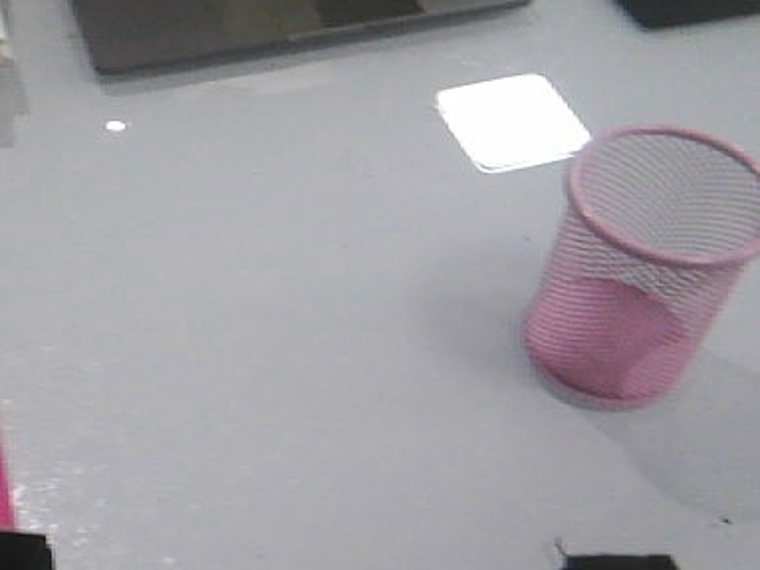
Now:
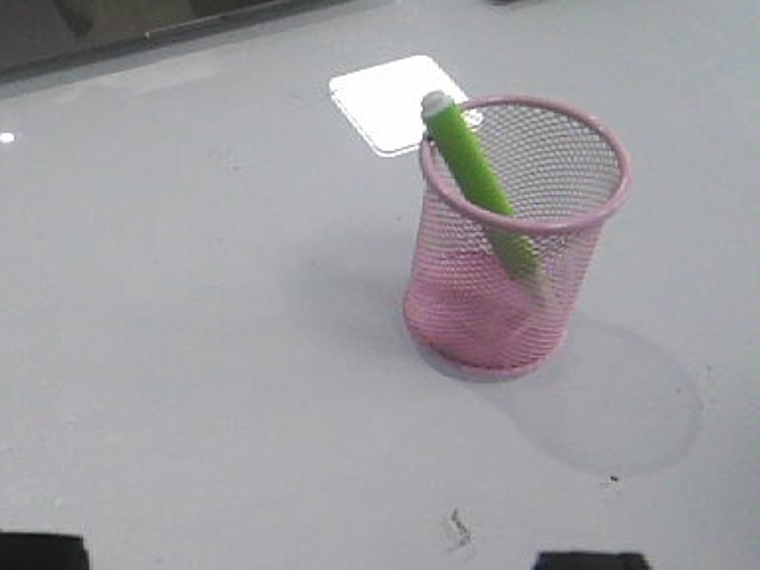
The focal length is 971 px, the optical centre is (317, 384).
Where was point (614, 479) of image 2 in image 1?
[725, 521]
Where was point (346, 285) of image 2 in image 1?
[466, 300]
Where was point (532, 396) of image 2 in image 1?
[649, 431]
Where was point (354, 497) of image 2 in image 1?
[457, 514]
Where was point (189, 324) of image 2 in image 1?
[307, 326]
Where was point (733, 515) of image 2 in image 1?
out of view
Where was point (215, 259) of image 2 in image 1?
[337, 263]
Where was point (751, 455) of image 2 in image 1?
out of view
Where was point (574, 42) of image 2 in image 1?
[721, 74]
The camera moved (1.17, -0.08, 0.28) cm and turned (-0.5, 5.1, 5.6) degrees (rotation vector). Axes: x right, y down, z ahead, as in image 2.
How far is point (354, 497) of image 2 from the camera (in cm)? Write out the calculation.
Match in image 1: (457, 514)
Lens distortion: small
Corrected for the turn = (457, 514) rotated by (0.5, -5.1, -5.6) degrees = (381, 494)
Parallax in x = 381 − 354 = 27 px
Pixels from centre = 381 − 317 = 64 px
Depth = (focal length × move right − pixels from centre × move ahead) ÷ parallax = (971 × 1.17 − 64 × 0.28) ÷ 27 = (1136.07 − 17.92) ÷ 27 = 1118.15 ÷ 27 = 41.4 cm
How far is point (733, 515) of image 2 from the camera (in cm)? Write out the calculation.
Match in image 1: out of view, so can't triangulate
Depth by eye ≈ 42.4 cm
